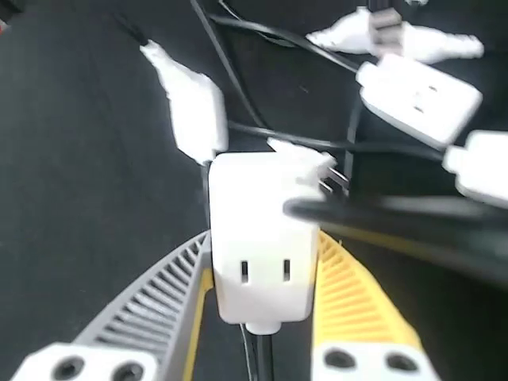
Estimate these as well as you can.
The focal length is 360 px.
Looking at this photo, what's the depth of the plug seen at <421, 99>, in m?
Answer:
It's roughly 0.204 m from the lens.
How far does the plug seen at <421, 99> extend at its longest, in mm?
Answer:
It measures roughly 72 mm.
